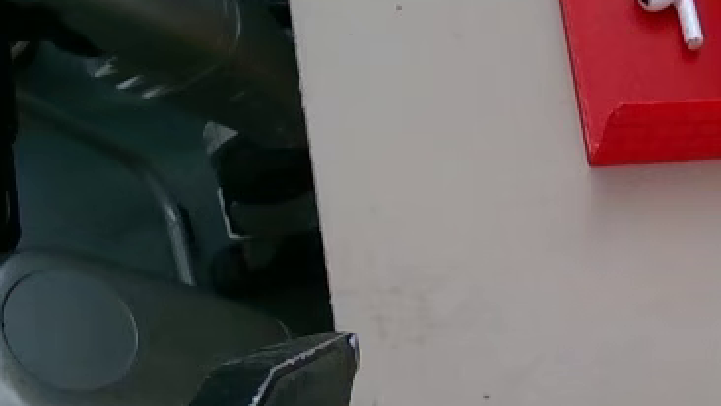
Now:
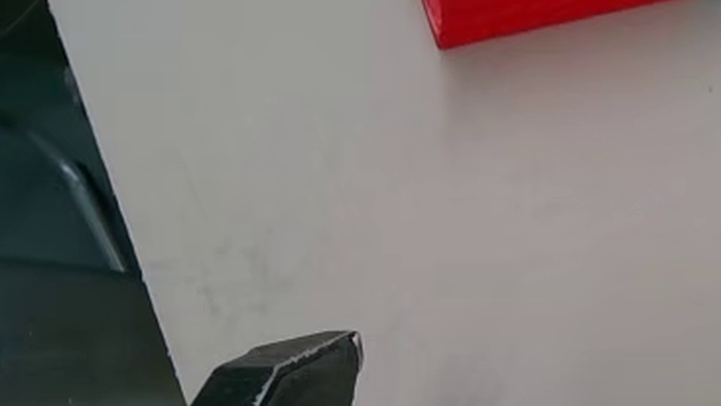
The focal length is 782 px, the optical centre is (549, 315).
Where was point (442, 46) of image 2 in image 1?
[592, 163]
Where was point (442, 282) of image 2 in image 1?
[565, 346]
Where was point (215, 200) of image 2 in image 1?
[399, 250]
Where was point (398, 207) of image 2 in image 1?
[540, 281]
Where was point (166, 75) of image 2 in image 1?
[377, 149]
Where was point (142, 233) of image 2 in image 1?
[339, 265]
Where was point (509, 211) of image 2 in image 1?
[626, 300]
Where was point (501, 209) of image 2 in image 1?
[620, 297]
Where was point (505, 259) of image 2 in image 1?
[618, 337]
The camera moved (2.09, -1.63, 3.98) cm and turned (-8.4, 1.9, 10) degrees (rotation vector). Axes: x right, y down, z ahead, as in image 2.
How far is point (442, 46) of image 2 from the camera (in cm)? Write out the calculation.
Match in image 1: (592, 163)
Lens distortion: small
Without the rotation = (592, 163) rotated by (8.4, -1.9, -10) degrees = (529, 37)
Shift in x = 529 - 442 = 87 px
Pixels from centre = 529 - 549 = -20 px
Depth = (focal length * move right - pixels from centre * move ahead) / shift = (782 * 2.09 - (-20) * 3.98) / 87 = (1634.38 - (-79.6)) / 87 = 1713.98 / 87 = 19.7 cm
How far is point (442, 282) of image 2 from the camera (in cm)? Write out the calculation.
Match in image 1: (565, 346)
Lens distortion: small
Without the rotation = (565, 346) rotated by (8.4, -1.9, -10) degrees = (534, 231)
Shift in x = 534 - 442 = 92 px
Pixels from centre = 534 - 549 = -15 px
Depth = (focal length * move right - pixels from centre * move ahead) / shift = (782 * 2.09 - (-15) * 3.98) / 92 = (1634.38 - (-59.7)) / 92 = 1694.08 / 92 = 18.4 cm
